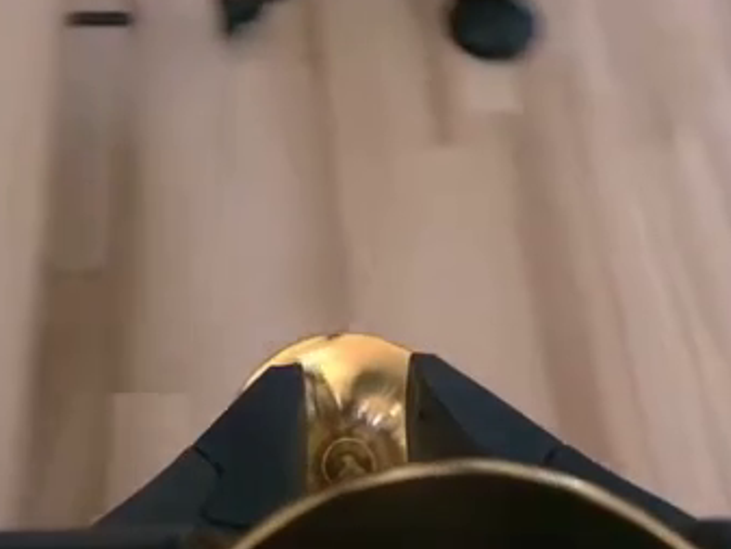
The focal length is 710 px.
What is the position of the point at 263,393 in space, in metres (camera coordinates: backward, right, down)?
(-0.091, -0.013, 0.015)

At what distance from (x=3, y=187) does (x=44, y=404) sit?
156mm

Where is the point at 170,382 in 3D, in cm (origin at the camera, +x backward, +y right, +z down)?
(-38.3, -10.9, 6.0)

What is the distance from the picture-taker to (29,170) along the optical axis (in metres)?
0.263

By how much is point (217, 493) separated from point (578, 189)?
1.457 feet

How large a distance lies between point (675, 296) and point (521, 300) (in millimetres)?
97

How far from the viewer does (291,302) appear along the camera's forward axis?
41.3 centimetres

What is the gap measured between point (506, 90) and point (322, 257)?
18.7 cm

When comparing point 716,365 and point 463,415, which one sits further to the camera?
point 716,365

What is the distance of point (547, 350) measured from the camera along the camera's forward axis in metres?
0.424

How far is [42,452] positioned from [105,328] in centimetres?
7.5

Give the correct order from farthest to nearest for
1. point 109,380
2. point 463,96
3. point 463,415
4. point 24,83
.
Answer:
point 463,96 > point 109,380 > point 24,83 > point 463,415

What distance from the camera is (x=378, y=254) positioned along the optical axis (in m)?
0.435

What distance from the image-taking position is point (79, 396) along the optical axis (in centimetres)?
37.3

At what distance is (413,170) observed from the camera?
1.522 ft

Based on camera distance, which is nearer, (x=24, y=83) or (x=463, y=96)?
(x=24, y=83)

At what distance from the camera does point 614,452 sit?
1.328 feet

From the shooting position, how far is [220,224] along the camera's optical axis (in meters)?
0.428

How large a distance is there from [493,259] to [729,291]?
148 millimetres

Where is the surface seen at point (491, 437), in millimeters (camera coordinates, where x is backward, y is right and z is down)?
(-81, 14, 18)

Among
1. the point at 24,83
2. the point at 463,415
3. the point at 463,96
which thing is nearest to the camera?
the point at 463,415

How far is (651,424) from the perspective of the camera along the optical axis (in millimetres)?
415

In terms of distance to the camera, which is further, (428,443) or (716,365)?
(716,365)
